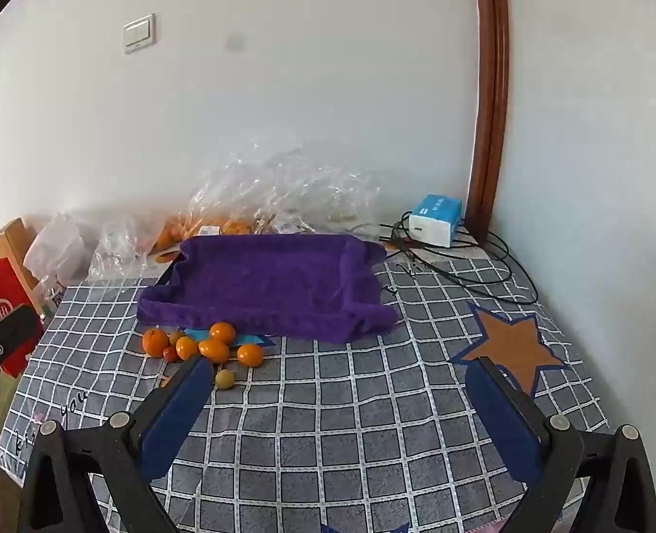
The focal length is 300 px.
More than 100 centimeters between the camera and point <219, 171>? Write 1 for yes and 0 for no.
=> 0
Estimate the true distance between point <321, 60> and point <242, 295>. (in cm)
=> 49.6 centimeters
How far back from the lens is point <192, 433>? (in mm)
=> 272 millimeters
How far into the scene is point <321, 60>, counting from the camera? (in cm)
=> 51.5 centimeters
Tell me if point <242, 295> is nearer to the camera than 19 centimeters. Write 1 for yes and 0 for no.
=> 0
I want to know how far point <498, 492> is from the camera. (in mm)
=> 192 millimeters
